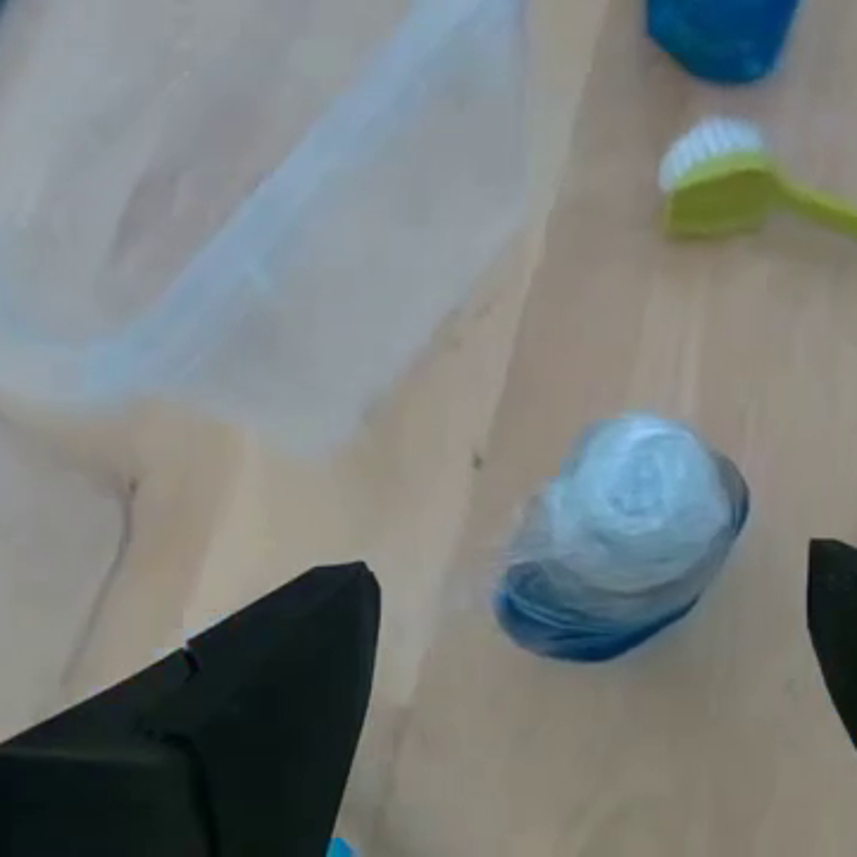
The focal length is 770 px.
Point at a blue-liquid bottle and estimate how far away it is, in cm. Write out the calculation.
Pixel: (722, 36)
Endpoints: (658, 41), (784, 41)
Size in pixels = 784 - 658 = 126 px
Actual size ≈ 5.2 cm
Depth = focal length * actual size / size in pixels = 770 * 5.2 / 126 = 31.8 cm
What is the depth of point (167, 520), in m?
0.300
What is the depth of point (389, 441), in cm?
30.0
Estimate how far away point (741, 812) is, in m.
0.250
